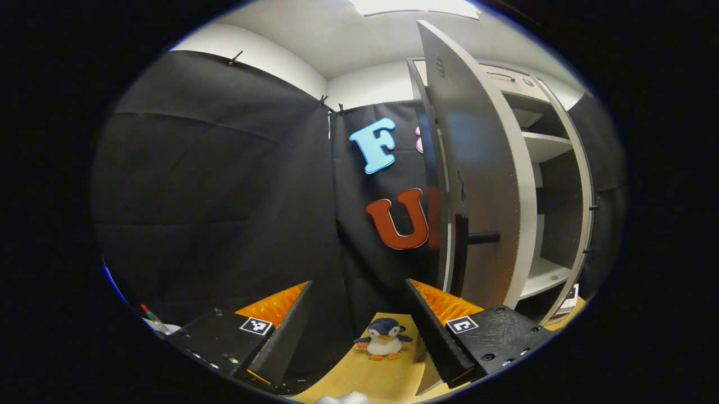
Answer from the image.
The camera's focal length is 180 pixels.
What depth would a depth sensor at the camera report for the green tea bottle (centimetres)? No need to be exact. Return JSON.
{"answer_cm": null}
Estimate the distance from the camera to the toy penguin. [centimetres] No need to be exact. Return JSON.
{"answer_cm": 46}
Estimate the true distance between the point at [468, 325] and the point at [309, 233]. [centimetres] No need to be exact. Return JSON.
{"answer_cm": 85}
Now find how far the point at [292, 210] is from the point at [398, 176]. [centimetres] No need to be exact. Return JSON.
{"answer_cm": 58}
